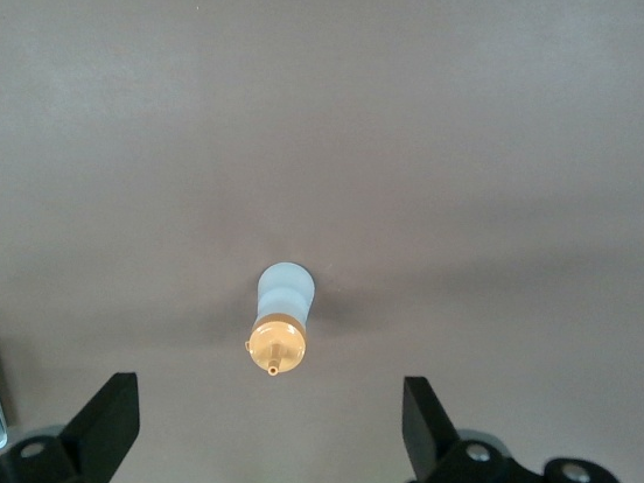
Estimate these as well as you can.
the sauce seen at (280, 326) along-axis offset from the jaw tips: 24.6 cm
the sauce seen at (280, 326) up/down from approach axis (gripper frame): 6.6 cm down
